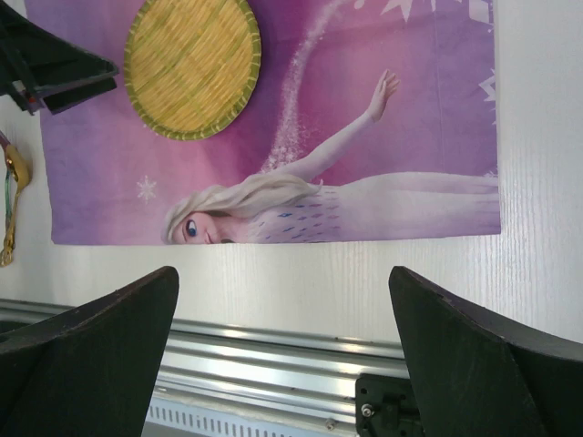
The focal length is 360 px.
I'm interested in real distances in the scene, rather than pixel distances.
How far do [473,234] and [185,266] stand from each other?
33.1cm

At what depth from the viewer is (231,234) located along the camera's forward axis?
42.0cm

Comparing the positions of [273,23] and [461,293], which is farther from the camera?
[273,23]

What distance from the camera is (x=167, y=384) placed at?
1.595 feet

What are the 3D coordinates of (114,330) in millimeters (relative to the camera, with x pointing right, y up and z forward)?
(-47, -29, 94)

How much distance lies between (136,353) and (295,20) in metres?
0.36

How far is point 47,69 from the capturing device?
13.42 inches

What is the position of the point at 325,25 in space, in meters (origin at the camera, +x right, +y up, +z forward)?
(0.035, 0.199, 0.360)

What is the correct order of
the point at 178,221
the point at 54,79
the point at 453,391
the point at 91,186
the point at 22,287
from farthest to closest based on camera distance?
the point at 22,287 > the point at 91,186 > the point at 178,221 > the point at 54,79 > the point at 453,391

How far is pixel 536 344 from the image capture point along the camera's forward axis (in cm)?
7.1

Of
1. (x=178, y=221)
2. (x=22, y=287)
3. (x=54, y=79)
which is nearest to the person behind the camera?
(x=54, y=79)

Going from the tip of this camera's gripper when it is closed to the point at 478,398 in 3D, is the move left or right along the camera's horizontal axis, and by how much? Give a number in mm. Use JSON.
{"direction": "right", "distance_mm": 46}

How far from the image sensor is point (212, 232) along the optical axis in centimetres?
42.9

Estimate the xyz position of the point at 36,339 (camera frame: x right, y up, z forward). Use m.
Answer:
(-0.052, -0.024, 0.073)

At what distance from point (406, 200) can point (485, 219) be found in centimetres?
7.2

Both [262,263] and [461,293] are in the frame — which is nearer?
[461,293]

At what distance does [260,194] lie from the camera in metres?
0.40

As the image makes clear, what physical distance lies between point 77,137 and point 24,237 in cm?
20.0

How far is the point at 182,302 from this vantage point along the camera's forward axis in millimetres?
462

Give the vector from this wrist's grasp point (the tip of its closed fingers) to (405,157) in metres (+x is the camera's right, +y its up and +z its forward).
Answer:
(0.115, 0.083, 0.198)

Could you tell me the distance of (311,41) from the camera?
0.37 m

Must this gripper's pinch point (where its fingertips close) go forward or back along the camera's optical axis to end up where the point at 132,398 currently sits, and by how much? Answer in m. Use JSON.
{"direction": "back", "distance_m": 0.044}

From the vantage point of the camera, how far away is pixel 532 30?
0.988 ft

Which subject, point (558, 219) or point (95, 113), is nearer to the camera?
point (558, 219)

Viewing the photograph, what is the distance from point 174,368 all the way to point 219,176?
26.9cm

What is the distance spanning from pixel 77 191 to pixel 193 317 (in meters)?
0.24

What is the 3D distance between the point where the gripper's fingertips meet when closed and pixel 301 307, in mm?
269
